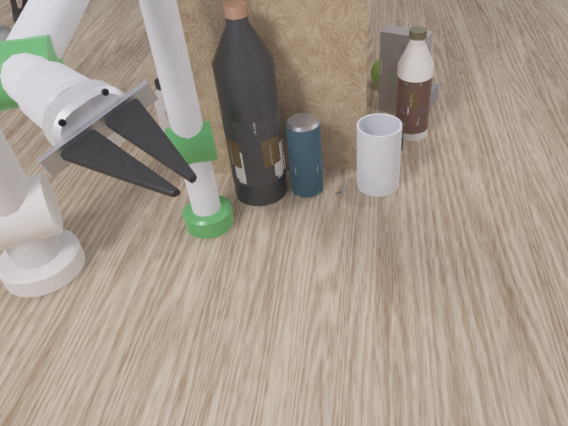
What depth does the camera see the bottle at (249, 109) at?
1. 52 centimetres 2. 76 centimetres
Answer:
2.
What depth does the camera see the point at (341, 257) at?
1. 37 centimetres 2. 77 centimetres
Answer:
2.
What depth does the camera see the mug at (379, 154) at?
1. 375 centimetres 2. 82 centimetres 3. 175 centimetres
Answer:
2.
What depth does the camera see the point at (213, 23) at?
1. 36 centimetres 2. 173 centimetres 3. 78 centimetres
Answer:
3.
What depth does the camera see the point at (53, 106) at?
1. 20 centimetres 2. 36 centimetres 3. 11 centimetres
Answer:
2.
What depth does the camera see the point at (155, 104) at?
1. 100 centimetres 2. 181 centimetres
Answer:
1.
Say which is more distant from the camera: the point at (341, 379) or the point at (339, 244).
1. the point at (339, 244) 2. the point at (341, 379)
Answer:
1.
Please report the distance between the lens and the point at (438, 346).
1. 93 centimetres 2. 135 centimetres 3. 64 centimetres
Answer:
3.
